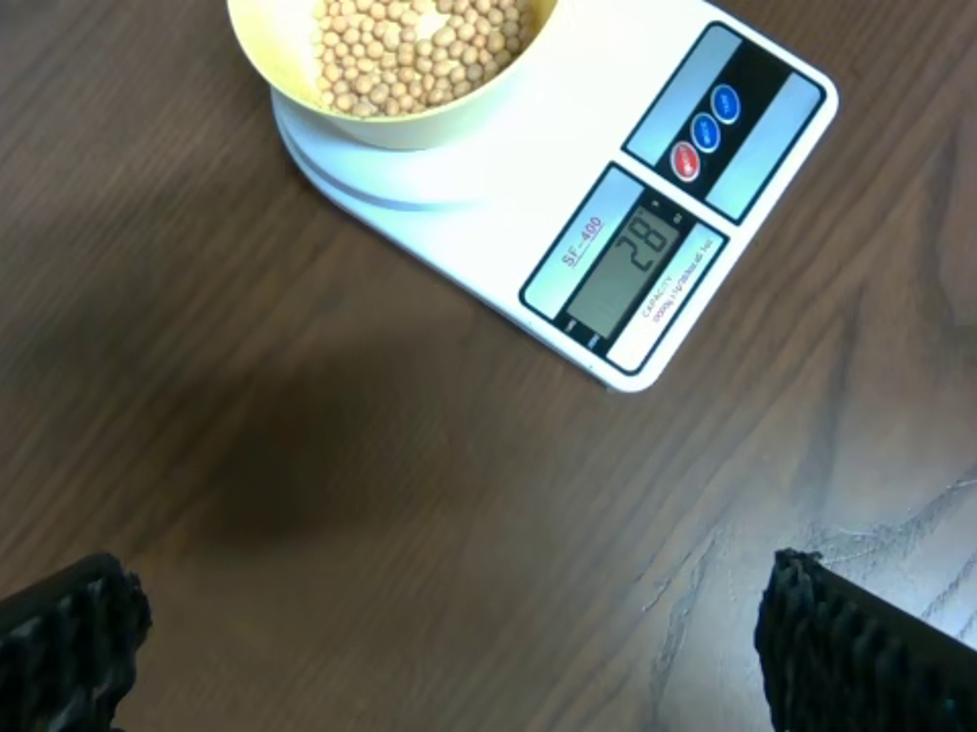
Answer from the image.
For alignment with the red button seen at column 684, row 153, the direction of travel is right.
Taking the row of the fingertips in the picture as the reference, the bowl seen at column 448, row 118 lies above it.
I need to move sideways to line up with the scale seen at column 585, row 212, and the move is 2.0 in right.
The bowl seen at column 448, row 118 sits 6.6 in from the gripper's fingertips.
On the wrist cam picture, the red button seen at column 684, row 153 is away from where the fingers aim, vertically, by 1.3 in up.
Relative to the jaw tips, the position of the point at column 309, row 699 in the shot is lower.
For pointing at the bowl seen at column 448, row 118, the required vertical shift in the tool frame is up.
